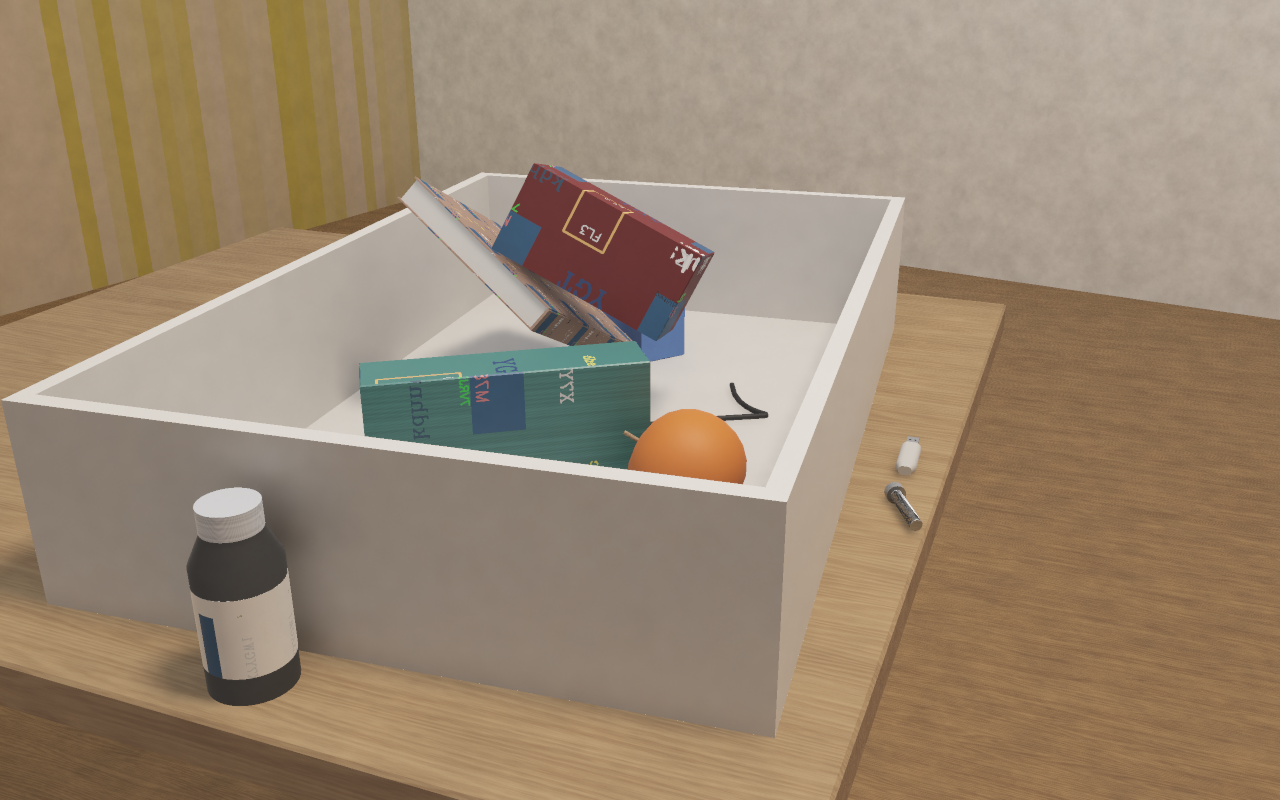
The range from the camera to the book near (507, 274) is 775mm.
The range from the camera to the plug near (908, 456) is 782mm.
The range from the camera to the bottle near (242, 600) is 530mm.
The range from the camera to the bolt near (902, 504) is 720mm.
